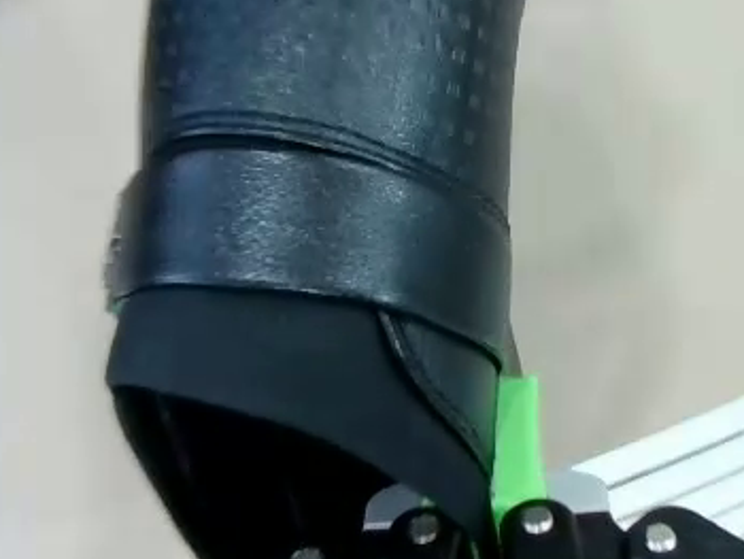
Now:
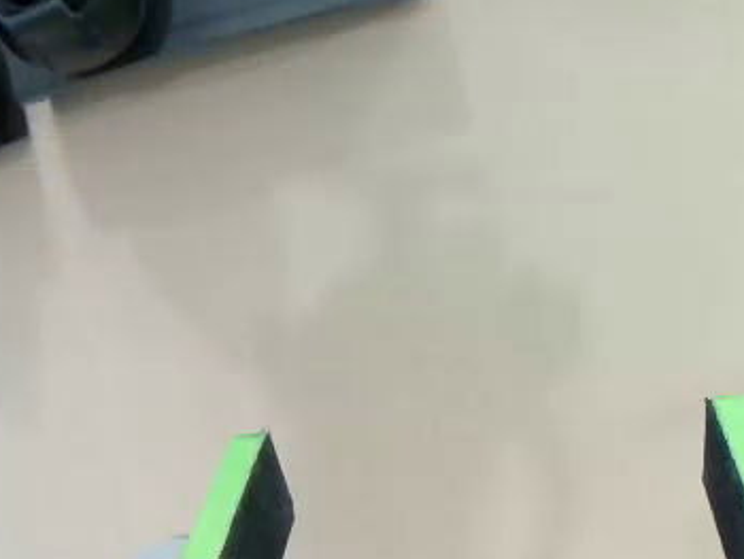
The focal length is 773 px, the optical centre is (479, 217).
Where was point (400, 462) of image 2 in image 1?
[20, 337]
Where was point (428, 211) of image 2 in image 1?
[25, 52]
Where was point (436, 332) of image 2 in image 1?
[39, 191]
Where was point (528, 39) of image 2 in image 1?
out of view
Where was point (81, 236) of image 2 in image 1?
out of view
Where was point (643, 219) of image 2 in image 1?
hidden
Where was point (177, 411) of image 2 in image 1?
out of view
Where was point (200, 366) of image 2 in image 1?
out of view
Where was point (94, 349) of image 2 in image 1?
out of view
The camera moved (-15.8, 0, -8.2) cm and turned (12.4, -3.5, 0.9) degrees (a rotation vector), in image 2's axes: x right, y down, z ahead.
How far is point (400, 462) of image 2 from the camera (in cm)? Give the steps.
Match in image 1: (20, 337)
Lens distortion: too large to triangulate
Depth: about 40.1 cm
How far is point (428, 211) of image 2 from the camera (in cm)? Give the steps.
Match in image 1: (25, 52)
Lens distortion: too large to triangulate
Depth: about 40.4 cm
